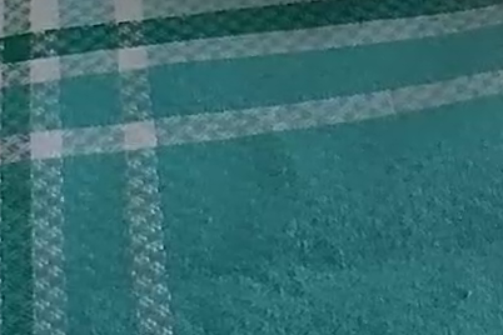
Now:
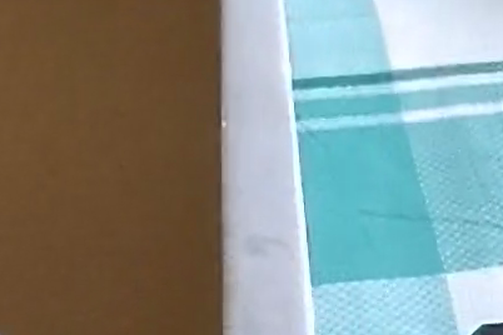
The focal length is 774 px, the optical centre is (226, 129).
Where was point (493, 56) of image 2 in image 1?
out of view
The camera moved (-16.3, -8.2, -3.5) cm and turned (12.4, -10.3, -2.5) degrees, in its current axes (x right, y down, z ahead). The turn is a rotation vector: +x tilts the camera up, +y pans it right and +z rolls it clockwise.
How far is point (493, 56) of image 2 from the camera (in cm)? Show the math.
Same point in image 1: out of view, so can't triangulate
Estimated depth ≈ 31.2 cm
